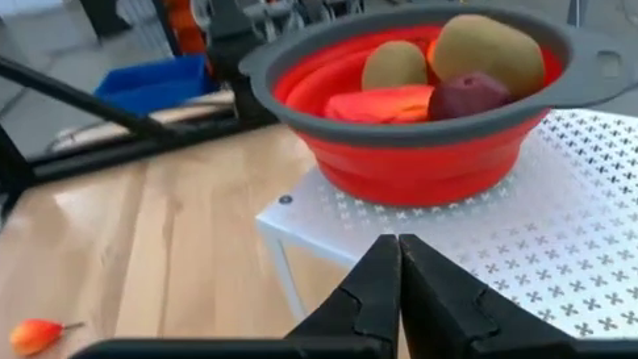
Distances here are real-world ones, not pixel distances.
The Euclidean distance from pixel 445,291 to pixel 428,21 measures 31 centimetres.
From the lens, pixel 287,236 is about 28 centimetres away.
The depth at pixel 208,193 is 57 centimetres.
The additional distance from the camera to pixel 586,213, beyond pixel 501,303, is 17 centimetres.
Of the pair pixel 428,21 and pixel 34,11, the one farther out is pixel 34,11.
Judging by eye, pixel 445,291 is 7 centimetres from the camera.
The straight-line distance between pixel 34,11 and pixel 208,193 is 548 centimetres.
